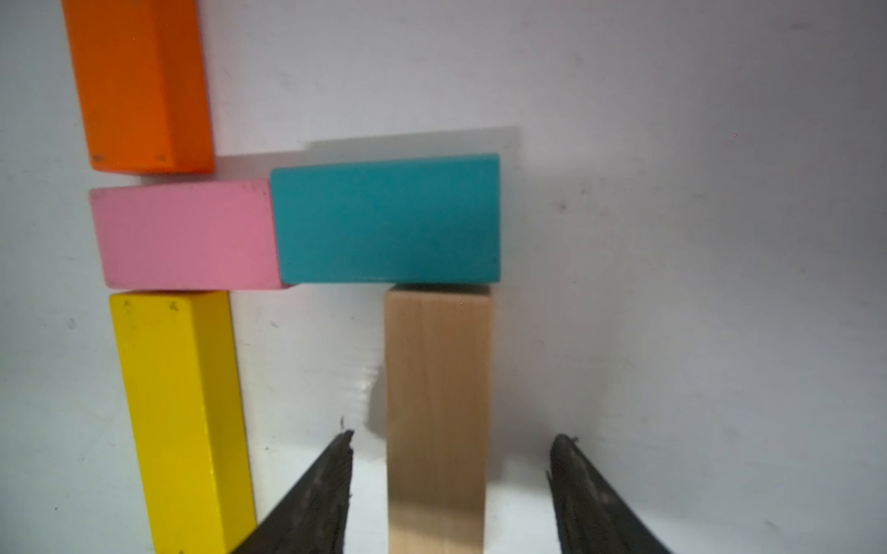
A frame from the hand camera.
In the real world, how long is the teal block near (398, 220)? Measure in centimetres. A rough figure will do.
6 cm.
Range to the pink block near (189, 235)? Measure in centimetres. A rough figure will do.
9 cm.
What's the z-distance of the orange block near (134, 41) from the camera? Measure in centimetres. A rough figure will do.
8 cm.
